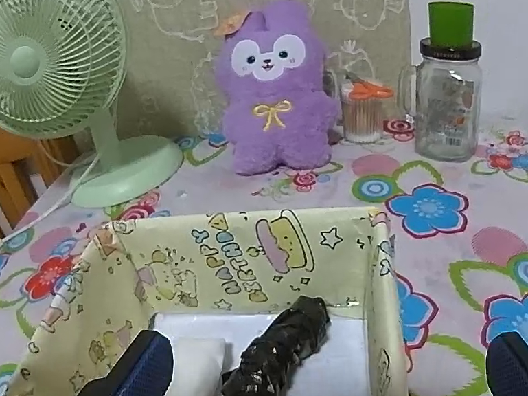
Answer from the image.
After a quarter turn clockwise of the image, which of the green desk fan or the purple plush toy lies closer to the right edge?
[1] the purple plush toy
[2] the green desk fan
2
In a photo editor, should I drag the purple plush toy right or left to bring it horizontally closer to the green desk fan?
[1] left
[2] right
1
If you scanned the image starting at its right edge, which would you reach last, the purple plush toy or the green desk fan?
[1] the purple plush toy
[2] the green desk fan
2
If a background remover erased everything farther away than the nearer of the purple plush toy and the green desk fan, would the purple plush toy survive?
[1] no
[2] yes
1
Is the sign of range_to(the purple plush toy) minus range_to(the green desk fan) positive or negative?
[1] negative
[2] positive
2
